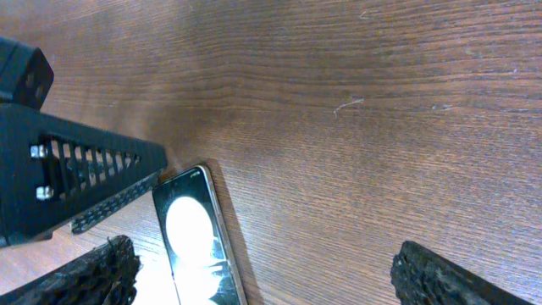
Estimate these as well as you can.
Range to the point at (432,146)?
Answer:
About 14.5 cm.
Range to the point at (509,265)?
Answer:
About 13.0 cm.
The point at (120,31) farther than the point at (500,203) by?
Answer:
About 16.2 cm.
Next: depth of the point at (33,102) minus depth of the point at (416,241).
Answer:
About 4.2 cm.
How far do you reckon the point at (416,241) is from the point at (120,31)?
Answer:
About 33.1 cm.
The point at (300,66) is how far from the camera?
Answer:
About 18.4 cm.
